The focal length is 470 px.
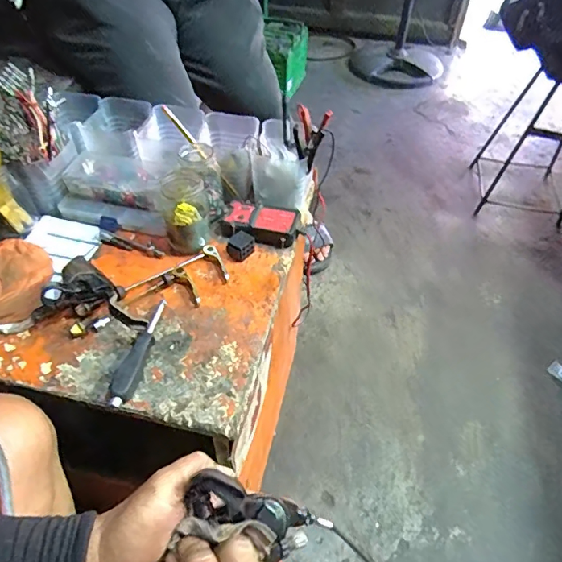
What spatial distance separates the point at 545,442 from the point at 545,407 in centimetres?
8.7

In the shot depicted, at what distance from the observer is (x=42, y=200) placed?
0.69 meters

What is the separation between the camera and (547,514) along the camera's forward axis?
0.88 metres

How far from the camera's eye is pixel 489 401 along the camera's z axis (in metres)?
1.03

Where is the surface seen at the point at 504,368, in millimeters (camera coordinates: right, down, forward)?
(522, 204, 1091)

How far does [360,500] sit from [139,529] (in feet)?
2.18

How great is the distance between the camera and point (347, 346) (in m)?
1.13

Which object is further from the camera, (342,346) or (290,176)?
(342,346)

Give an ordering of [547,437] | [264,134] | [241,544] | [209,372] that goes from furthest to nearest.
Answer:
[547,437], [264,134], [209,372], [241,544]

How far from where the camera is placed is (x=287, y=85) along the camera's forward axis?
1.83 metres

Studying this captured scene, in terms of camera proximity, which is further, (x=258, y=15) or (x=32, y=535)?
(x=258, y=15)

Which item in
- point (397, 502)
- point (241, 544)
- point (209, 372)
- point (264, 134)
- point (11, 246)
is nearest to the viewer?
point (241, 544)

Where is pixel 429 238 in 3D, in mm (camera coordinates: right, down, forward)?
(437, -124, 1374)

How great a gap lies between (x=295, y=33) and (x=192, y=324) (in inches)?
66.08

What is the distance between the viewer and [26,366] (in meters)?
0.53

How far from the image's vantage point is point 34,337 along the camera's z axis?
0.56 meters

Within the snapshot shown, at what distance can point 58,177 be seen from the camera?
0.68 m

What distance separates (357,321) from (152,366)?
72.2 cm

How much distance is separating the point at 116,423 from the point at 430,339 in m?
0.74

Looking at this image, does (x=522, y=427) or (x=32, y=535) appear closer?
(x=32, y=535)

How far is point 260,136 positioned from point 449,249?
82.4 cm

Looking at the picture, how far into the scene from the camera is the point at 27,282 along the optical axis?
1.998ft

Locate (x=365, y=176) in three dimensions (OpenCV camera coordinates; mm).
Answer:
(295, -362, 1623)
